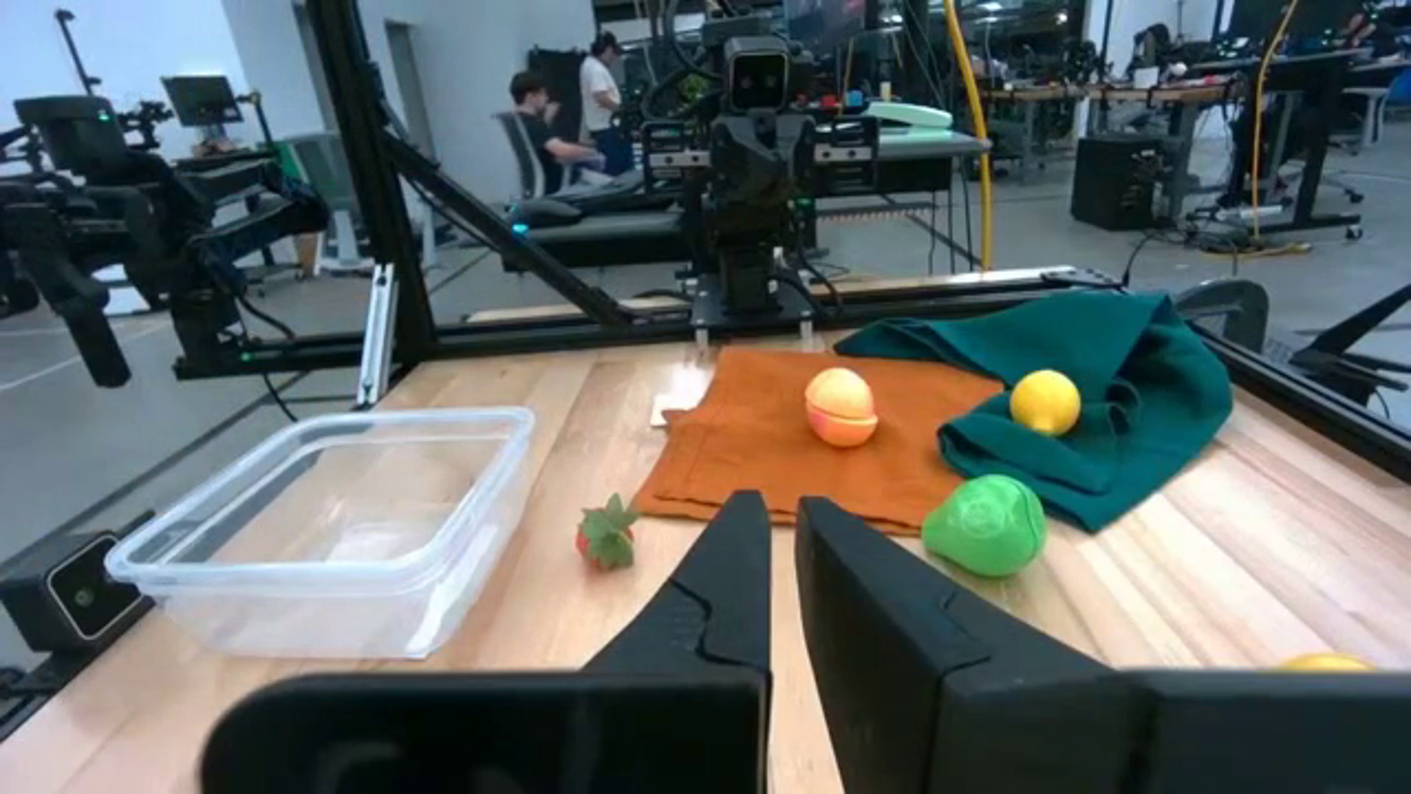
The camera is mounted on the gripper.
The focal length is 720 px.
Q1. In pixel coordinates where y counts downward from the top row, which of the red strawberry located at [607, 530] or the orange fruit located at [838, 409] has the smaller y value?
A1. The orange fruit.

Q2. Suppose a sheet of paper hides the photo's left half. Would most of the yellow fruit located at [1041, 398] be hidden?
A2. No.

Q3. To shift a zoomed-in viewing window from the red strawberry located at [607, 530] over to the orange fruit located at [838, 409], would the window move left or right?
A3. Right.

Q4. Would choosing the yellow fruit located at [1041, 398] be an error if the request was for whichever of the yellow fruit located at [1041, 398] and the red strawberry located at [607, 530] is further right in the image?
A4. No.

